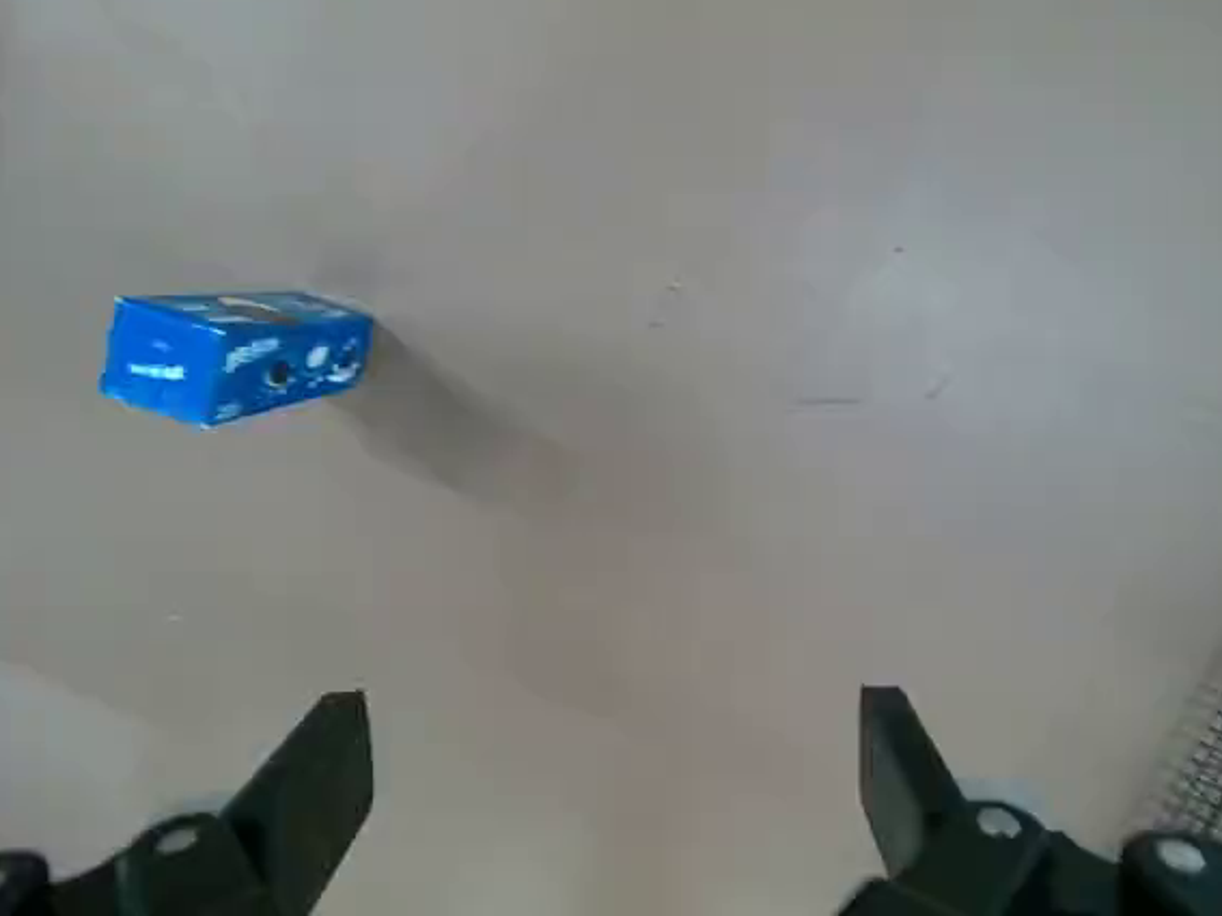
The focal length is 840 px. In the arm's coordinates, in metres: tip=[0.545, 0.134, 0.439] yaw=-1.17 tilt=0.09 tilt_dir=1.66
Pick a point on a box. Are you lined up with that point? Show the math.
Box: at (207, 361)
Going straight down, the gripper lands at: (712, 426)
Gap right in the image: about -0.251 m
Gap up in the image: about 0.053 m
Image right, in the arm's axes = (cos(yaw), sin(yaw)) = (cos(-1.17), sin(-1.17)) = (0.390, -0.921)
Image up, in the arm's axes = (-sin(yaw), cos(yaw)) = (0.921, 0.390)
Move = gap right * image right + gap up * image up = -0.251 * (0.390, -0.921) + 0.053 * (0.921, 0.390) = (-0.049, 0.252) m
New position = tip + move = (0.545, 0.134) + (-0.049, 0.252) = (0.496, 0.386) m
Length of the move = sqrt((-0.049)^2 + 0.252^2) = 0.257 m
Lined up (within 0.02 m)? 0.257 >= 0.02, so no
